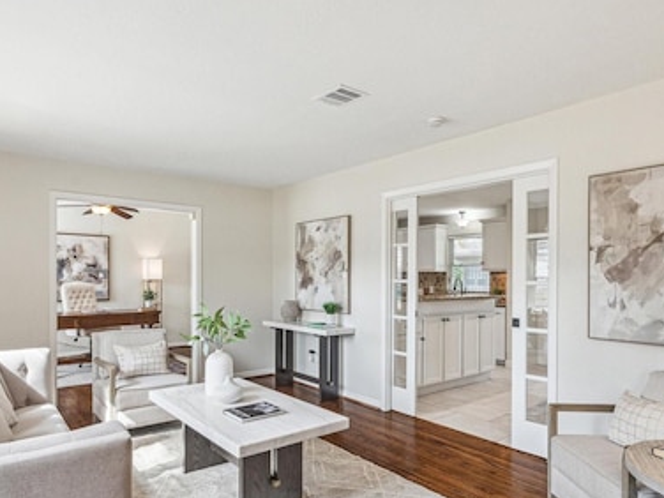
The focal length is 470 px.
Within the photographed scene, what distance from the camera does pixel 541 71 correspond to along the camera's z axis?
2726 millimetres

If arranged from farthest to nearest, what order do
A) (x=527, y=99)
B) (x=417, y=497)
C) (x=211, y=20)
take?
(x=527, y=99) > (x=417, y=497) > (x=211, y=20)

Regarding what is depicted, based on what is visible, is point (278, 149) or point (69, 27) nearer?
point (69, 27)

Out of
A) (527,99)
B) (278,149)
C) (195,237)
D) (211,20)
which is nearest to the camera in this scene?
(211,20)

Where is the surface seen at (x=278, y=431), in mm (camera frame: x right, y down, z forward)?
(-283, 958, 2347)

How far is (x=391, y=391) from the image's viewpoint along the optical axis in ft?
14.7

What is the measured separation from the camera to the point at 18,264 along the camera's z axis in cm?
430

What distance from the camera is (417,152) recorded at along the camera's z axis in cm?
432

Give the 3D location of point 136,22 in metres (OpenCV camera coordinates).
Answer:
(-0.89, -1.02, 2.20)

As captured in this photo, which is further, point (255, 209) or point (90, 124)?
point (255, 209)

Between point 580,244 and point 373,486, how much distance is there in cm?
206

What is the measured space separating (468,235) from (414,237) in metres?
3.76

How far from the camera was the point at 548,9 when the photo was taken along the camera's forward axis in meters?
2.13

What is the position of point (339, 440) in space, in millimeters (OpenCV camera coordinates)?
(58, 1523, 3568)

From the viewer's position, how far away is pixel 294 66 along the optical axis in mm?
2643

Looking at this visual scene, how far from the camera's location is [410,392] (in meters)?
4.31

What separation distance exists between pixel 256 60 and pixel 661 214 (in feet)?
8.02

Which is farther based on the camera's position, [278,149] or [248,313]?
[248,313]

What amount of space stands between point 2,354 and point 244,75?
2466 mm

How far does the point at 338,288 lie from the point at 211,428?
9.22ft

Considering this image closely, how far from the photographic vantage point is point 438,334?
5113 mm

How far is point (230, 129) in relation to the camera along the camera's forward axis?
3.72 metres

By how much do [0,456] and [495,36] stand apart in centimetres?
256
